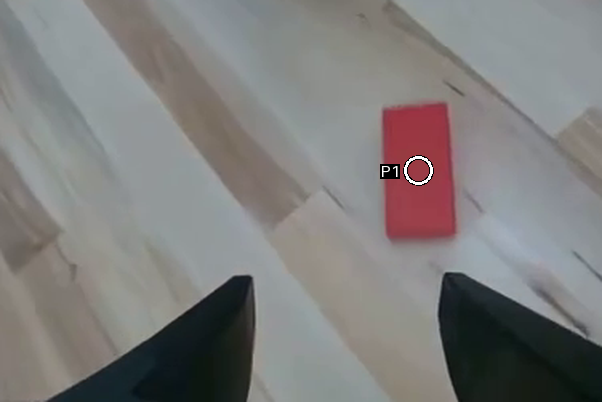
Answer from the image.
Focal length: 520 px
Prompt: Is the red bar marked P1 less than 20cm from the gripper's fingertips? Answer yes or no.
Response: Yes

